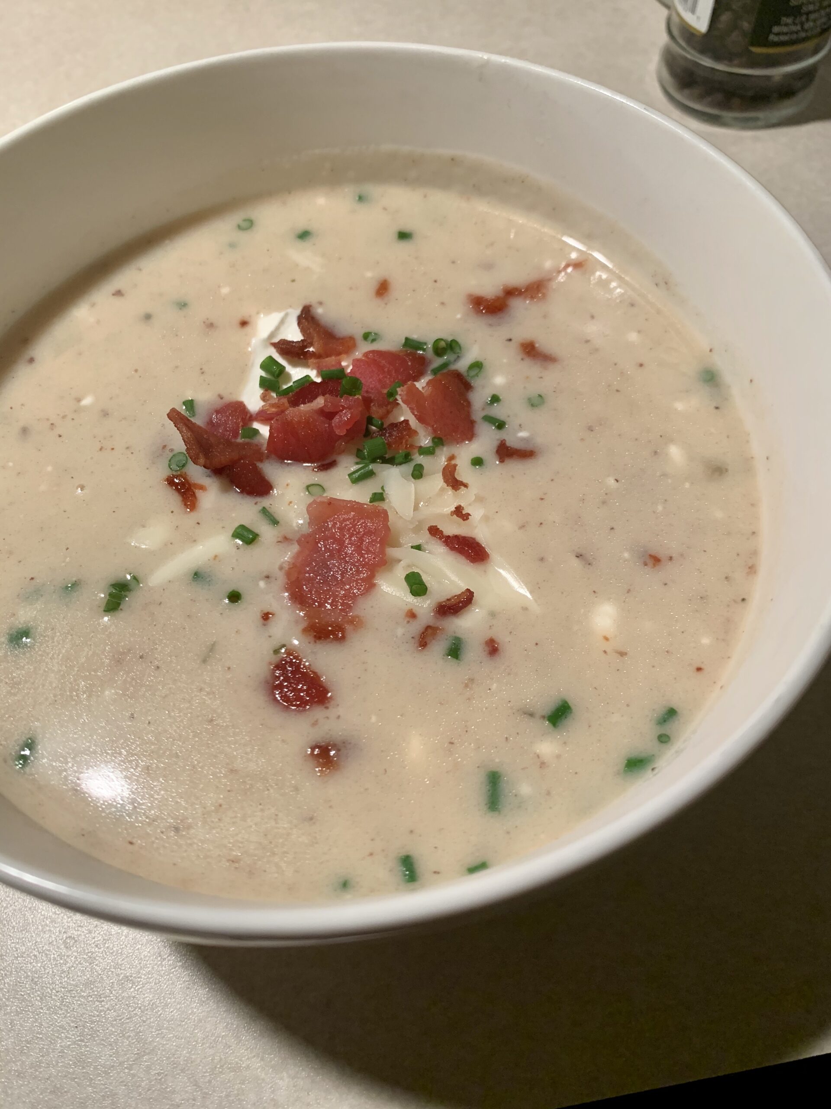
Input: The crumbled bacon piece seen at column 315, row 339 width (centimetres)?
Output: 1.0 cm
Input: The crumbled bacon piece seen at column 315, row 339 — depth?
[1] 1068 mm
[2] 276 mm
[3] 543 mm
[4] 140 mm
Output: 2
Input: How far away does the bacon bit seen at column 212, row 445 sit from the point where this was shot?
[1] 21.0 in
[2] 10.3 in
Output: 2
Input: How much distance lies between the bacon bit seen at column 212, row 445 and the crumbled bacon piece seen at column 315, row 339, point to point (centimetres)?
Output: 3.2 cm
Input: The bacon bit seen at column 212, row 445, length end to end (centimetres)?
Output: 1.9 cm
